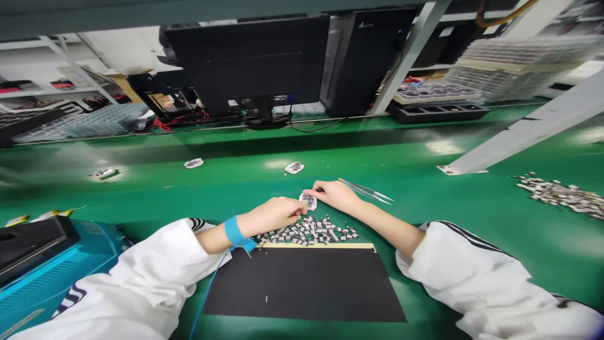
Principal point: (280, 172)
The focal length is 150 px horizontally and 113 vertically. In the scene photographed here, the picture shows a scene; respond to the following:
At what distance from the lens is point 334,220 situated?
0.935 ft

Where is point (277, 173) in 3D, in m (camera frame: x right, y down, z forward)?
(-0.009, 0.002, 0.400)

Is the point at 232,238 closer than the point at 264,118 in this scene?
Yes

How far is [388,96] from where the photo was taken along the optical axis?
54.6cm

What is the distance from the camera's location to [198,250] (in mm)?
187

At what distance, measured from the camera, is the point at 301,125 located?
2.127 feet

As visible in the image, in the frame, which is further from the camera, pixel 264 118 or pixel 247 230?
pixel 264 118

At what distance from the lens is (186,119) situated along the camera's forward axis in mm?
624

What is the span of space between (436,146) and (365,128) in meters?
0.269

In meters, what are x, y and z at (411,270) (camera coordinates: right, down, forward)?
(0.172, 0.169, 0.191)

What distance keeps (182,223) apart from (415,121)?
0.823 metres

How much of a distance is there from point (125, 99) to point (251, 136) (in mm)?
2542

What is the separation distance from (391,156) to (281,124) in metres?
0.432

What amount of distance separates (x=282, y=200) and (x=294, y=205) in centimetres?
2.3

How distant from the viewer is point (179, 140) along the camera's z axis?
0.714m

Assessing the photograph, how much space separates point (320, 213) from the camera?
29.7 cm

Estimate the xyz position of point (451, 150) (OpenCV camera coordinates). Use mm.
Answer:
(514, -90, 440)

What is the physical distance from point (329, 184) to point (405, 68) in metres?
0.585

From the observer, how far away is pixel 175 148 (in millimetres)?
734

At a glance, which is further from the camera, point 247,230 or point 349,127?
point 349,127

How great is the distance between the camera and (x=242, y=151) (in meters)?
0.789
